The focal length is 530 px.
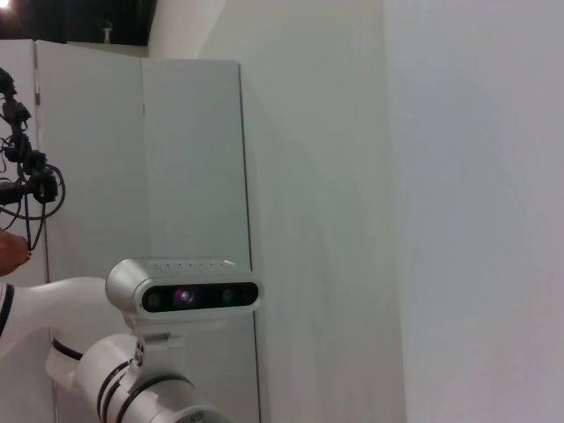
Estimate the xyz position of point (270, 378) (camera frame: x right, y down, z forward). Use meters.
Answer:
(-0.053, 0.488, 1.578)

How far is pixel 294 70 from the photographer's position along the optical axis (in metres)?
1.29

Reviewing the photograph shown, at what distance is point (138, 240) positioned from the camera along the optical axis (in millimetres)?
1605

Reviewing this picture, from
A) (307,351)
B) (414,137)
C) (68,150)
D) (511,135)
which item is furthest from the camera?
(68,150)

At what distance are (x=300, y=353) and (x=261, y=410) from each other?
0.44 m

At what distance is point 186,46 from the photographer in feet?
8.04

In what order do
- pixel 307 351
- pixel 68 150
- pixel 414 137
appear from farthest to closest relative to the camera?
1. pixel 68 150
2. pixel 307 351
3. pixel 414 137

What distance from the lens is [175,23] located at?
8.780 feet

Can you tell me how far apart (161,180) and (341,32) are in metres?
0.81

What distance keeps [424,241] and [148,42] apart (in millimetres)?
3212

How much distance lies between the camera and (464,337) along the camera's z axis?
66.2cm

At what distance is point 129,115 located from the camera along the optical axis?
1.63m

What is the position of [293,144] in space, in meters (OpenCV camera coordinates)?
(0.014, -0.169, 1.321)

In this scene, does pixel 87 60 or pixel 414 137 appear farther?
pixel 87 60

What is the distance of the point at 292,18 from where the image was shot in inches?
50.88

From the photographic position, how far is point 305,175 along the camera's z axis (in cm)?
126.1

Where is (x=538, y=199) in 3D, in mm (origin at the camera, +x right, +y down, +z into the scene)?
(249, -14, 536)

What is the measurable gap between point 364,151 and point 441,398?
1.502 ft

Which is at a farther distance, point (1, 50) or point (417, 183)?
point (1, 50)

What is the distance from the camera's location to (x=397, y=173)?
2.603 ft

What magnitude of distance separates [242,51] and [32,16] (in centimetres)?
226.9

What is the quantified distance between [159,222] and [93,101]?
16.06 inches

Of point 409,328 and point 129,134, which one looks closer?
point 409,328
